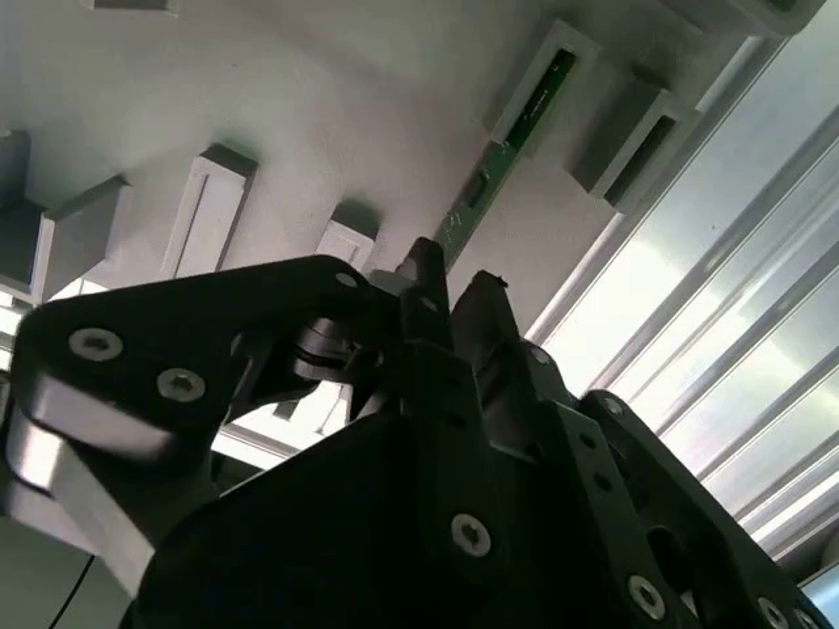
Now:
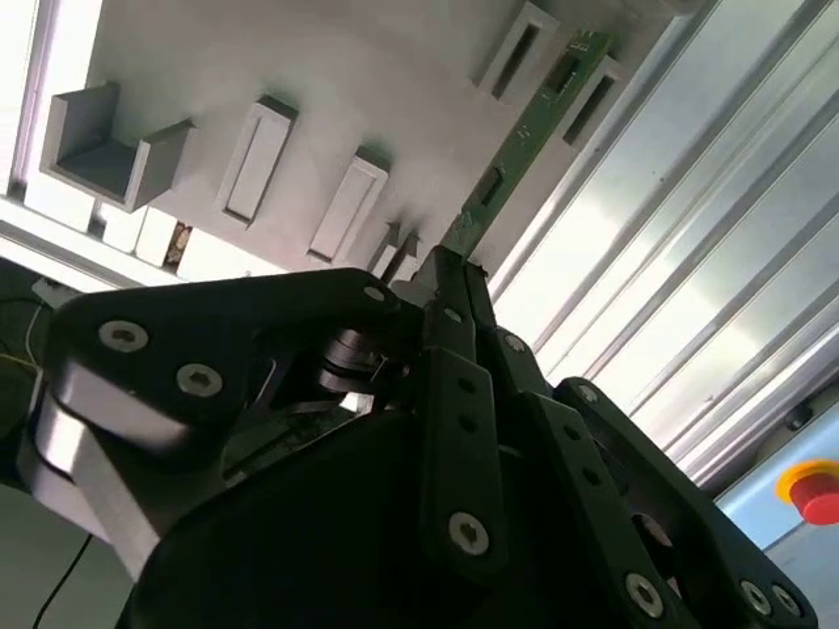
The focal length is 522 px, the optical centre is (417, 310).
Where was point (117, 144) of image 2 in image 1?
[32, 207]
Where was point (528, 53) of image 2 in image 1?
[559, 88]
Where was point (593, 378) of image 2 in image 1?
hidden
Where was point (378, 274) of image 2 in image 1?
hidden
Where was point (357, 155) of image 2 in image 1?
[334, 219]
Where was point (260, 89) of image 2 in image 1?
[208, 135]
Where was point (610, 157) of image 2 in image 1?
[658, 210]
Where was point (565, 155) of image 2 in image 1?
[602, 210]
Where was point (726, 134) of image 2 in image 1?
[811, 179]
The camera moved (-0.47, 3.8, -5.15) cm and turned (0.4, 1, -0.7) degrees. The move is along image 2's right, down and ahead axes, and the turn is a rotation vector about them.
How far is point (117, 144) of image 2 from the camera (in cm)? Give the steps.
In image 1: (32, 207)
Lens distortion: small
With the camera's turn undone = (32, 207) rotated by (-0.4, -1, 0.7) degrees = (20, 205)
Disparity in x = 20 - 117 = -97 px
Pixels from centre = 20 - 417 = -397 px
Depth = (focal length * move right - pixels from centre * move ahead) / disparity = (522 * (-0.47) - (-397) * (-5.15)) / (-97) = (-245.34 - 2044.55) / (-97) = -2289.89 / (-97) = 23.6 cm
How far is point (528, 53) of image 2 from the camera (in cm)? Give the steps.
In image 1: (559, 88)
Lens distortion: small
With the camera's turn undone = (559, 88) rotated by (-0.4, -1, 0.7) degrees = (552, 95)
Disparity in y = 95 - 53 = 42 px
Pixels from centre = 95 - 310 = -215 px
Depth = (focal length * move down - pixels from centre * move ahead) / disparity = (522 * 3.8 - (-215) * (-5.15)) / 42 = (1983.6 - 1107.25) / 42 = 876.35 / 42 = 20.9 cm
